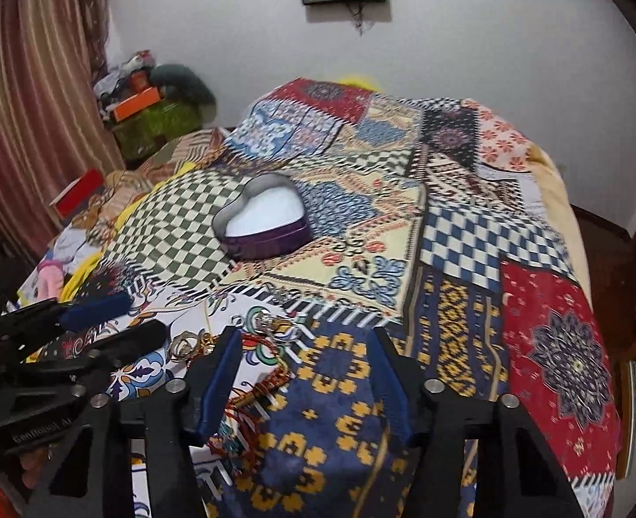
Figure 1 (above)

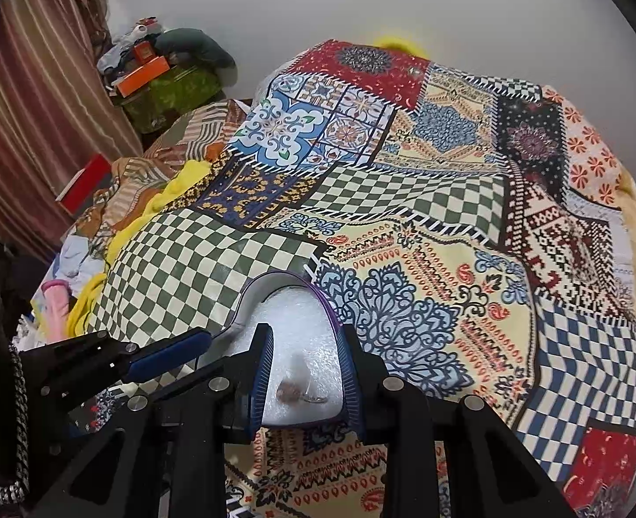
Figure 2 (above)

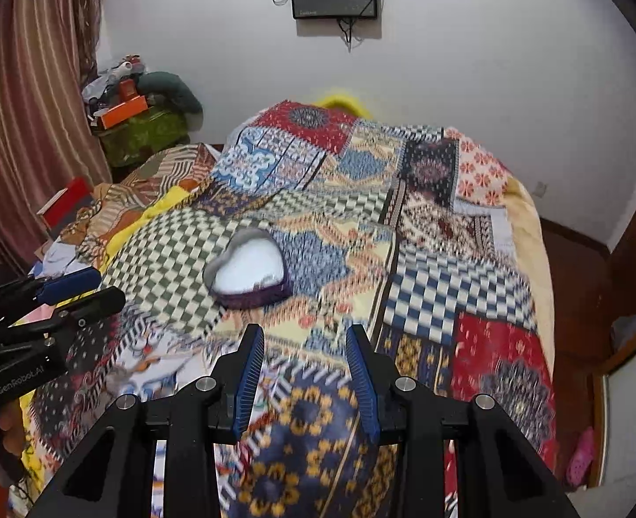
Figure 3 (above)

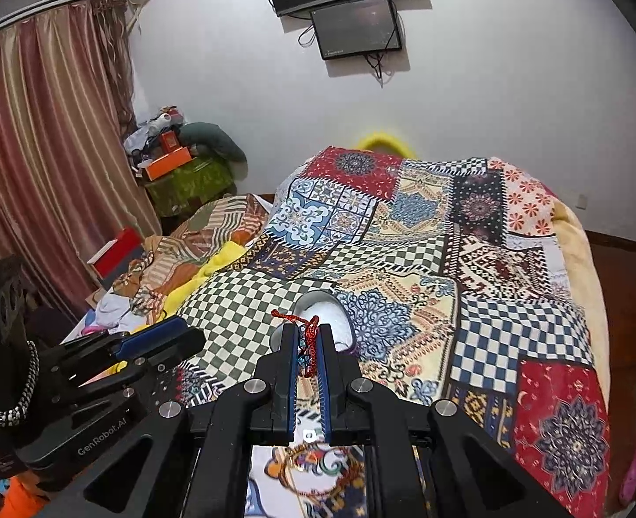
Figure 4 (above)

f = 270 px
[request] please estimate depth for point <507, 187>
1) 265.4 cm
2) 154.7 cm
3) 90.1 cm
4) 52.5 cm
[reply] 4
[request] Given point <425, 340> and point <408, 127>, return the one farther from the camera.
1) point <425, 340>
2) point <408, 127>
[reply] 2
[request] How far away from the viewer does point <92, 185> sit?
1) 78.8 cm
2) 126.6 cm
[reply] 2
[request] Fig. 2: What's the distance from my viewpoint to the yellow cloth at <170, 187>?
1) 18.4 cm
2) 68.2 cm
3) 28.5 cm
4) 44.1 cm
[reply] 4
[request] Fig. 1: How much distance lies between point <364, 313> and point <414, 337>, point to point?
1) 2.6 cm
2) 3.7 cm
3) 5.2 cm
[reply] 2
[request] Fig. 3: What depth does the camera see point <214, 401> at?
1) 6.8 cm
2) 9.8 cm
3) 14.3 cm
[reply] 1
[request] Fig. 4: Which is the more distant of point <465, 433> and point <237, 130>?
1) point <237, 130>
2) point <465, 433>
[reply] 1
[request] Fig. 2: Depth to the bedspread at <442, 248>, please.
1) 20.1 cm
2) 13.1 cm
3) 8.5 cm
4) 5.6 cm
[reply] 1
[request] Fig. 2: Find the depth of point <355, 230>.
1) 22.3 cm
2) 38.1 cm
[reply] 1
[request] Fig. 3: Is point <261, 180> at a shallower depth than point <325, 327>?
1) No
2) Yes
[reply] 1
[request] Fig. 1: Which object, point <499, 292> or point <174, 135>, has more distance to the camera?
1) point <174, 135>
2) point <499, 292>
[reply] 1
